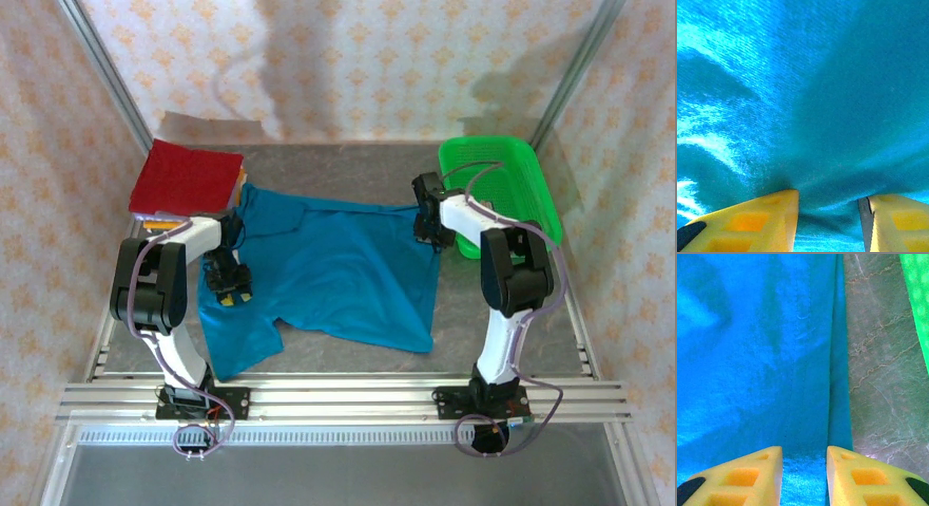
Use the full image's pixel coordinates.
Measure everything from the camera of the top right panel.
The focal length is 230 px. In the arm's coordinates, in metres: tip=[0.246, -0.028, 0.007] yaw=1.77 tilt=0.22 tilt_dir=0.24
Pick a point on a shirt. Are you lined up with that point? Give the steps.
Shirt: pixel (816, 88)
Where the gripper would land: (828, 197)
Gap right in the picture: about -0.001 m
Gap up in the picture: about 0.054 m
Picture right, in the arm's axes = (cos(yaw), sin(yaw)) = (cos(1.77), sin(1.77)) = (-0.198, 0.980)
Picture up, in the arm's axes = (-sin(yaw), cos(yaw)) = (-0.980, -0.198)
Move = gap right * picture right + gap up * picture up = -0.001 * (-0.198, 0.980) + 0.054 * (-0.980, -0.198) = (-0.053, -0.012) m
Target = tip + move = (0.246, -0.028) + (-0.053, -0.012) = (0.193, -0.040) m
Distance to move = sqrt((-0.053)^2 + (-0.012)^2) = 0.054 m
Lined up (within 0.02 m)? 0.054 >= 0.02, so no
